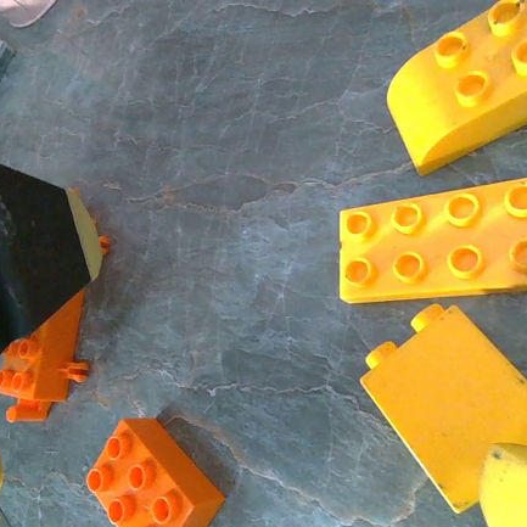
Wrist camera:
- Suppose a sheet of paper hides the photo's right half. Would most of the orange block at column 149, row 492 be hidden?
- No
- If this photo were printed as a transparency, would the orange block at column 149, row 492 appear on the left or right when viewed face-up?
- Left
